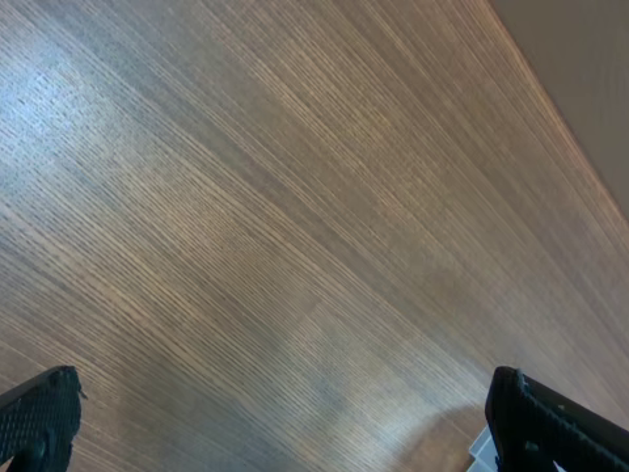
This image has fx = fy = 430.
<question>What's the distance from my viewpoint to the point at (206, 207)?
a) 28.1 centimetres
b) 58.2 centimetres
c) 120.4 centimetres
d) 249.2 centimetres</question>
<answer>a</answer>
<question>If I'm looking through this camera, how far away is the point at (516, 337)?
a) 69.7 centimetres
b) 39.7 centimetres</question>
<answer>b</answer>
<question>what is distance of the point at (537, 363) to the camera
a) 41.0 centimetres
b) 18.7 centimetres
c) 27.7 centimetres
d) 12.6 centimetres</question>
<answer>a</answer>
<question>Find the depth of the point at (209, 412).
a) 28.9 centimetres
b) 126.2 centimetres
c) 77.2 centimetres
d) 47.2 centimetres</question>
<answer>a</answer>
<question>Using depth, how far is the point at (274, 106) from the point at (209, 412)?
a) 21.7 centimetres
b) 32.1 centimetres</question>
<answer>a</answer>
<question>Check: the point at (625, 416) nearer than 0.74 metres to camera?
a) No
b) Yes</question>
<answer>b</answer>
